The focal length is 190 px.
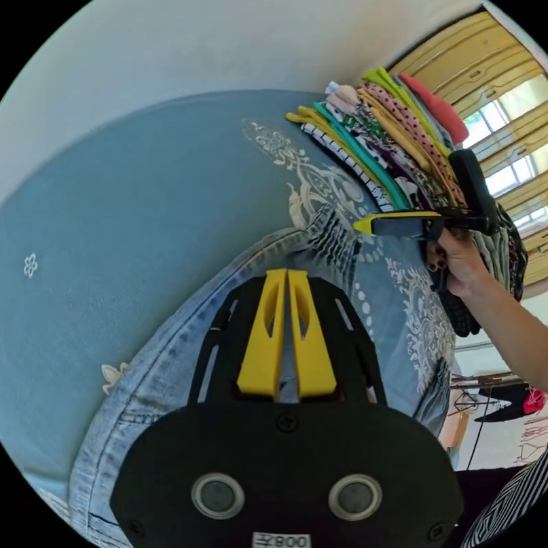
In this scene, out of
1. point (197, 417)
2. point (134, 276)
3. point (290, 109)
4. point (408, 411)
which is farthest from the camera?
point (290, 109)

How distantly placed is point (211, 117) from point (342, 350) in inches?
14.10

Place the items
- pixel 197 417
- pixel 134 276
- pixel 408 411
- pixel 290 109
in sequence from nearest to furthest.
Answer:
pixel 197 417 → pixel 134 276 → pixel 408 411 → pixel 290 109

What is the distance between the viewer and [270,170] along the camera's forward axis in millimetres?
258

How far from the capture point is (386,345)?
0.266 m

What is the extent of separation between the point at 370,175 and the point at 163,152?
14.86 inches

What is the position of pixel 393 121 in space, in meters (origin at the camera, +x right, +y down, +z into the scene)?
(0.208, -0.278, 0.233)

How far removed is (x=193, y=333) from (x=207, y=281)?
5.0 centimetres

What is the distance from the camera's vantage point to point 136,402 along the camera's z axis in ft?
0.374

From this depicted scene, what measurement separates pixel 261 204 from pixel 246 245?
0.064 meters

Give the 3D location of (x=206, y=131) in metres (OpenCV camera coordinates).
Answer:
(-0.103, -0.210, 0.227)

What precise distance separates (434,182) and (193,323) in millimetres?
449

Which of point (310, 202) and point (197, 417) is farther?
point (310, 202)

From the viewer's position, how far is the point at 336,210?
0.298m

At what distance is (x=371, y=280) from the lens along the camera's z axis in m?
0.291

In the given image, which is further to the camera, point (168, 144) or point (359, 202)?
point (359, 202)

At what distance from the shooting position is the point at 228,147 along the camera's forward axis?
9.31 inches

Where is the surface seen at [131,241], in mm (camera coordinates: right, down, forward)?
(-137, -31, 152)

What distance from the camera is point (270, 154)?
271 millimetres

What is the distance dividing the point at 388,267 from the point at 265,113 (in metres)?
0.396

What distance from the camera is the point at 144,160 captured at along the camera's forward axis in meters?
0.175

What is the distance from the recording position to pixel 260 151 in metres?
0.263

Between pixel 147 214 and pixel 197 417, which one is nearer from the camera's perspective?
pixel 197 417
